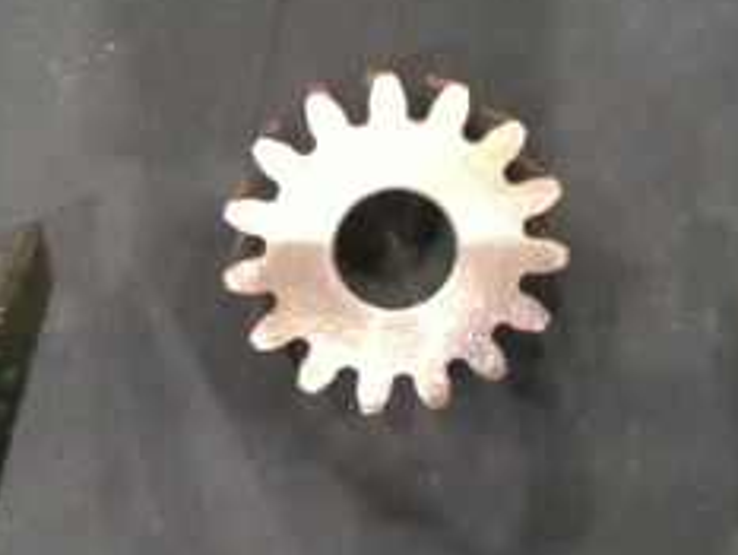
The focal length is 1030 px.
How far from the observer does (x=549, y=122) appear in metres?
0.149

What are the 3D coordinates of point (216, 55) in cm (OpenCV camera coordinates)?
(-2.1, -3.1, 14.4)

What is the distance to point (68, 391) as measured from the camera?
0.154 meters

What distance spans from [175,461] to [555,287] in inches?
2.51

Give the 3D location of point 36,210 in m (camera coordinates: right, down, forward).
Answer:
(-0.049, -0.010, 0.148)

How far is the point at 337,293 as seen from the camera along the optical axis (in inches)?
5.18

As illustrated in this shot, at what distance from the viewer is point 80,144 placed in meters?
0.146

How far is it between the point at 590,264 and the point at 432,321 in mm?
33

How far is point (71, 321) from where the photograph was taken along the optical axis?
5.97 inches

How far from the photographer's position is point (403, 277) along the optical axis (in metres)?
0.148

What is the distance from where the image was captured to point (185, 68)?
144mm

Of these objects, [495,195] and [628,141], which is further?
[628,141]

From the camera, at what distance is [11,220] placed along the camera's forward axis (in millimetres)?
148

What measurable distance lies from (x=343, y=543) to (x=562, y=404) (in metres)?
0.041

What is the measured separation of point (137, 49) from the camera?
5.63 inches

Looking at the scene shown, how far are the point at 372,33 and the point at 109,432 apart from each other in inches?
2.82

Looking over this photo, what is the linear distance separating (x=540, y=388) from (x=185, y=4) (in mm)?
77

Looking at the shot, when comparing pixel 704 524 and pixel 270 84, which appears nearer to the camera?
pixel 270 84

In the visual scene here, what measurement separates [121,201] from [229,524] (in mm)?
54

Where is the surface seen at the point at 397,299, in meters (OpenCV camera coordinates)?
(0.004, 0.003, 0.147)
